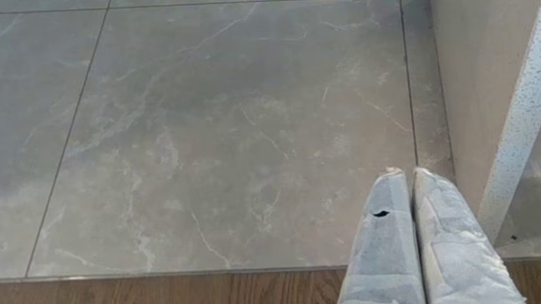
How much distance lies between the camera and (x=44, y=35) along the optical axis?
128.6 cm

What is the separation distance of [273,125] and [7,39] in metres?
0.639

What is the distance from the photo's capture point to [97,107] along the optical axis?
1.130 meters

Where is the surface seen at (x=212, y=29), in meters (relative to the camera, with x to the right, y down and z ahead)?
(-0.116, -0.257, 1.232)

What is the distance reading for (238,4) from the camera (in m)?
1.274

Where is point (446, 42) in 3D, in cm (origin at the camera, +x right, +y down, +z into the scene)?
(30.9, -19.3, 94.4)

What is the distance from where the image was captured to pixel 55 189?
40.01 inches

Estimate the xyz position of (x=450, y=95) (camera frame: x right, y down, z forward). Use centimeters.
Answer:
(30.9, -9.8, 91.3)

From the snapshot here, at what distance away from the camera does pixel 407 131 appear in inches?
38.77

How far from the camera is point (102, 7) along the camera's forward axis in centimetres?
132.5

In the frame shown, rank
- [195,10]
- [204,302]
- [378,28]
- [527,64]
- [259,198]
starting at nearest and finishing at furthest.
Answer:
[527,64] → [204,302] → [259,198] → [378,28] → [195,10]

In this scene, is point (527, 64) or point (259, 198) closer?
point (527, 64)

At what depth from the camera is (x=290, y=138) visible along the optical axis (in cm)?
101.4

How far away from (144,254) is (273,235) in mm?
209

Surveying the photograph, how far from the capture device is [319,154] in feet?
3.222

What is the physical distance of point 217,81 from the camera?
3.715 ft

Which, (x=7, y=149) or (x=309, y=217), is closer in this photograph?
(x=309, y=217)

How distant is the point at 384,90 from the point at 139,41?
1.749 ft

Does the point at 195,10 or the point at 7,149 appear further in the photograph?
the point at 195,10

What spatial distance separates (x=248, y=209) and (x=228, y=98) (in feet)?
0.869

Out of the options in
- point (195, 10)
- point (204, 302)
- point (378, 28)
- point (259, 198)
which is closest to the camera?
point (204, 302)

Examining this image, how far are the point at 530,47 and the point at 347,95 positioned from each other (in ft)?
1.931

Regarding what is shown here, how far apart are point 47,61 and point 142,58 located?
0.641 ft
